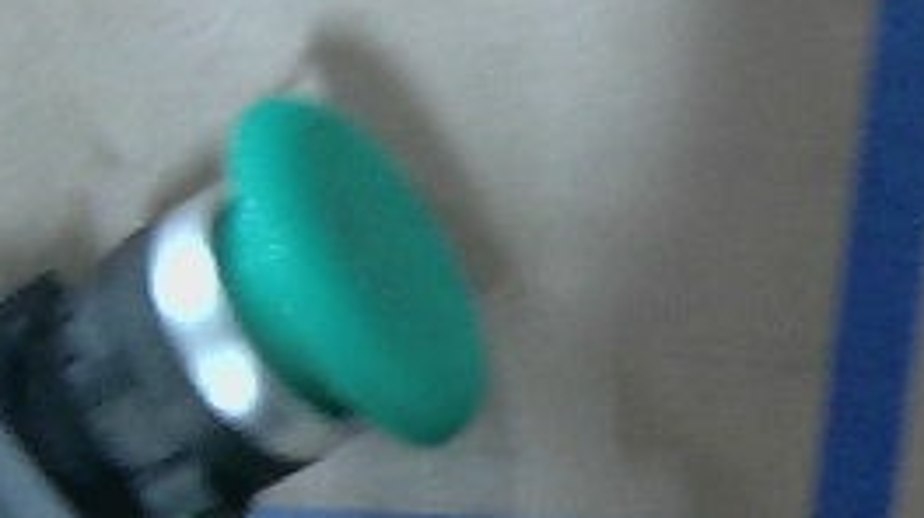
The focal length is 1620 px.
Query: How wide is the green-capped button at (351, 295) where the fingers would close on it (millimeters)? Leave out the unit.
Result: 36
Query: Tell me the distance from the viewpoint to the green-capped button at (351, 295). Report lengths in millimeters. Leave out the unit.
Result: 150
